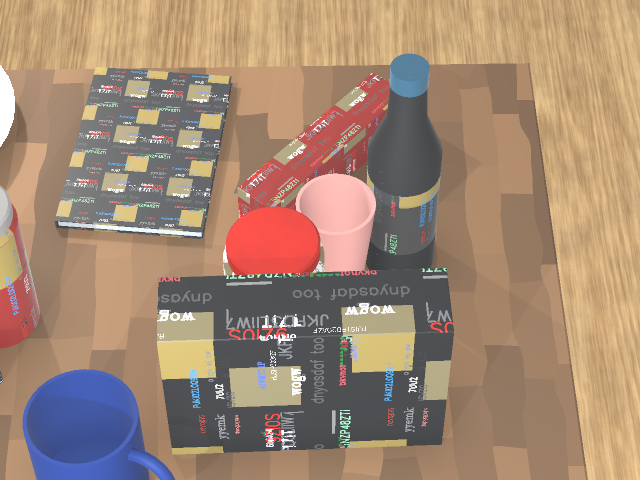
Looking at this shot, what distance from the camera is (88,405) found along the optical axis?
1.22 metres

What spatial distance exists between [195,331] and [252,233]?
0.357 feet

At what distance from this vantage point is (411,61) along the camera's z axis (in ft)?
3.95

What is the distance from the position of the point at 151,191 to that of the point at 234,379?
29.4cm

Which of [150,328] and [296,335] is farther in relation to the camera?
[150,328]

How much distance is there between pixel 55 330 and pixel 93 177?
0.16m

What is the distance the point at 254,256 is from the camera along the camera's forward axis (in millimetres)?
1197

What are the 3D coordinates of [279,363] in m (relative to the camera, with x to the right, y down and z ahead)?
(-0.030, 0.091, 1.160)

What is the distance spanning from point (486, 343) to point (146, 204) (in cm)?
32.7

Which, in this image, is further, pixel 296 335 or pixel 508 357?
pixel 508 357

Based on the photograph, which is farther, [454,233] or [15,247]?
[454,233]

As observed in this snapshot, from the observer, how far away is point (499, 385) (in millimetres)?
1294

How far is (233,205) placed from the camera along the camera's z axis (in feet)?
4.64

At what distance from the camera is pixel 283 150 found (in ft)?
4.56

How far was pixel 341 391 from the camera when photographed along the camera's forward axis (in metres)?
1.19

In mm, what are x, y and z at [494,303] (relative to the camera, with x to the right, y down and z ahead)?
(149, 54, 1346)

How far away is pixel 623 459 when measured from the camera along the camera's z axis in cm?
229.2

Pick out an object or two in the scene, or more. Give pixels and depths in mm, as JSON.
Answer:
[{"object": "cup", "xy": [340, 214], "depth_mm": 1327}]
